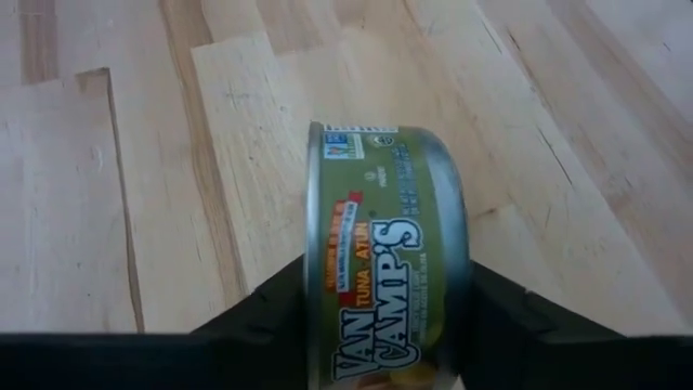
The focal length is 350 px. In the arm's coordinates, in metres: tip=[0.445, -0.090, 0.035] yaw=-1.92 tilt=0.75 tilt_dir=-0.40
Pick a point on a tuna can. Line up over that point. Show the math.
Tuna can: at (386, 283)
Where the gripper would land: (382, 259)
Offset right in the image ≈ -0.004 m
Offset up in the image ≈ -0.012 m
Image right, in the arm's axes = (cos(yaw), sin(yaw)) = (cos(-1.92), sin(-1.92)) = (-0.342, -0.940)
Image up, in the arm's axes = (-sin(yaw), cos(yaw)) = (0.940, -0.342)
Move = offset right × image right + offset up × image up = -0.004 × (-0.342, -0.940) + (-0.012) × (0.940, -0.342) = (-0.010, 0.008) m
New position = tip + move = (0.445, -0.090) + (-0.010, 0.008) = (0.435, -0.082) m
Length of the move = √((-0.010)² + 0.008²) = 0.013 m
Lined up already (within 0.02 m)? 0.013 < 0.02, so yes
